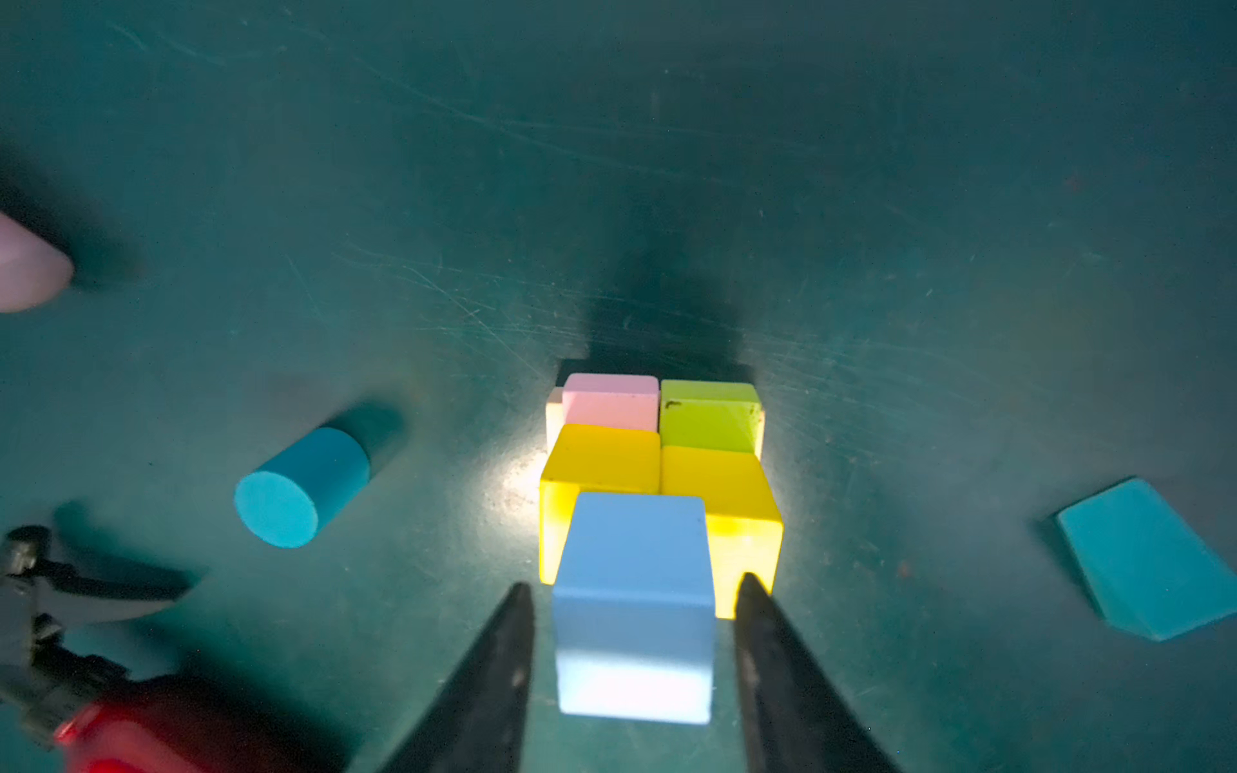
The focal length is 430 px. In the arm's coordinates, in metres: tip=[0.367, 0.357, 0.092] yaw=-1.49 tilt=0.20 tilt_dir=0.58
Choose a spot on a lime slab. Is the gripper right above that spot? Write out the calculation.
Lime slab: pixel (710, 414)
Going straight down, the gripper lands at: (618, 601)
Error right in the picture ≈ 0.023 m
Error up in the picture ≈ 0.022 m
Picture right, in the arm's axes = (cos(yaw), sin(yaw)) = (cos(-1.49), sin(-1.49)) = (0.081, -0.997)
Picture up, in the arm's axes = (-sin(yaw), cos(yaw)) = (0.997, 0.081)
Move = error right * picture right + error up * picture up = 0.023 * (0.081, -0.997) + 0.022 * (0.997, 0.081) = (0.024, -0.021) m
Goal = tip + move = (0.367, 0.357) + (0.024, -0.021) = (0.391, 0.336) m
Length of the move = sqrt(0.024^2 + (-0.021)^2) = 0.032 m
Lined up (within 0.02 m)? 0.032 >= 0.02, so no
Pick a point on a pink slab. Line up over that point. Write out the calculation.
Pink slab: pixel (610, 400)
Going straight down, the gripper lands at: (618, 601)
Error right in the picture ≈ -0.007 m
Error up in the picture ≈ 0.026 m
Picture right, in the arm's axes = (cos(yaw), sin(yaw)) = (cos(-1.49), sin(-1.49)) = (0.081, -0.997)
Picture up, in the arm's axes = (-sin(yaw), cos(yaw)) = (0.997, 0.081)
Move = error right * picture right + error up * picture up = -0.007 * (0.081, -0.997) + 0.026 * (0.997, 0.081) = (0.025, 0.009) m
Goal = tip + move = (0.367, 0.357) + (0.025, 0.009) = (0.392, 0.366) m
Length of the move = sqrt(0.025^2 + 0.009^2) = 0.027 m
Lined up before moving (within 0.02 m)? 0.027 >= 0.02, so no
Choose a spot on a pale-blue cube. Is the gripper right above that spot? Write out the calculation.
Pale-blue cube: pixel (632, 601)
Going straight down, the gripper lands at: (618, 601)
Error right in the picture ≈ 0.003 m
Error up in the picture ≈ 0.014 m
Picture right, in the arm's axes = (cos(yaw), sin(yaw)) = (cos(-1.49), sin(-1.49)) = (0.081, -0.997)
Picture up, in the arm's axes = (-sin(yaw), cos(yaw)) = (0.997, 0.081)
Move = error right * picture right + error up * picture up = 0.003 * (0.081, -0.997) + 0.014 * (0.997, 0.081) = (0.014, -0.002) m
Goal = tip + move = (0.367, 0.357) + (0.014, -0.002) = (0.381, 0.355) m
Length of the move = sqrt(0.014^2 + (-0.002)^2) = 0.014 m
Lined up (within 0.02 m)? 0.014 < 0.02, so yes
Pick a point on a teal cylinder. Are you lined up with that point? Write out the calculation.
Teal cylinder: pixel (300, 486)
Going straight down, the gripper lands at: (618, 601)
Error right in the picture ≈ -0.115 m
Error up in the picture ≈ -0.008 m (measured in the arm's xy plane; from this camera angle, the point appears above the landing spot)
Picture right, in the arm's axes = (cos(yaw), sin(yaw)) = (cos(-1.49), sin(-1.49)) = (0.081, -0.997)
Picture up, in the arm's axes = (-sin(yaw), cos(yaw)) = (0.997, 0.081)
Move = error right * picture right + error up * picture up = -0.115 * (0.081, -0.997) + (-0.008) * (0.997, 0.081) = (-0.017, 0.114) m
Goal = tip + move = (0.367, 0.357) + (-0.017, 0.114) = (0.350, 0.471) m
Length of the move = sqrt((-0.017)^2 + 0.114^2) = 0.115 m
Lined up (within 0.02 m)? 0.115 >= 0.02, so no
